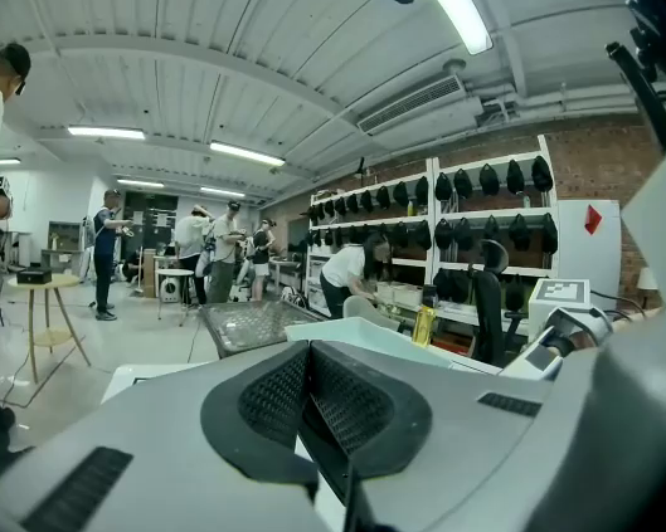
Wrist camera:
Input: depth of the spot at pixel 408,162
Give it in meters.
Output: 2.47
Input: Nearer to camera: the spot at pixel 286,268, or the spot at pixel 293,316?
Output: spot at pixel 293,316
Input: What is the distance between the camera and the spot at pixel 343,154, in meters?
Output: 3.29
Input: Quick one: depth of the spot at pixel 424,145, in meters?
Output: 2.16
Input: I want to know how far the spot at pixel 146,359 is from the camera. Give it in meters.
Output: 1.20
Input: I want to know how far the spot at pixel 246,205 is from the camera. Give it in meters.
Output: 4.73
